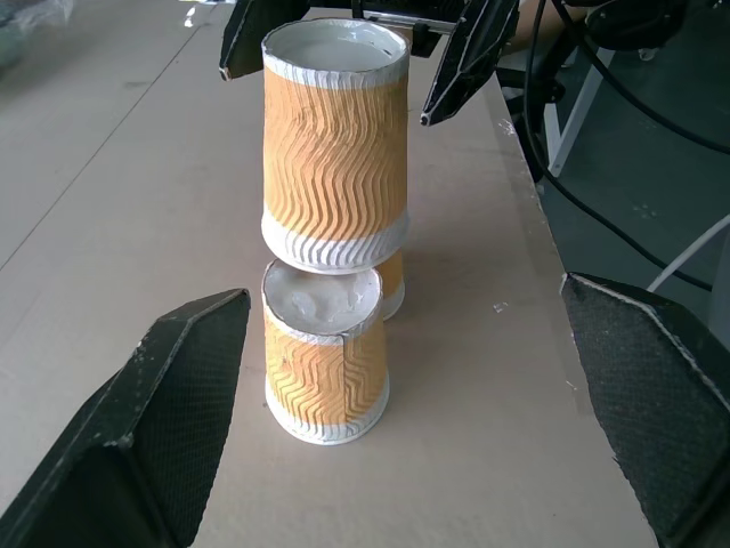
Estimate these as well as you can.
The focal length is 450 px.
which one is more distant the spot at (372, 210) or the spot at (34, 301)
spot at (34, 301)
which one is more distant the spot at (476, 224) or the spot at (610, 349)
spot at (476, 224)
which one is more distant the spot at (322, 115) or the spot at (116, 225)
spot at (116, 225)
i need the depth for the spot at (24, 454)
Report lengths in centimetres. Digits only.
22.3
The spot at (476, 224) and the spot at (372, 210): distance? Report lengths in centimetres. Digits only.
19.3
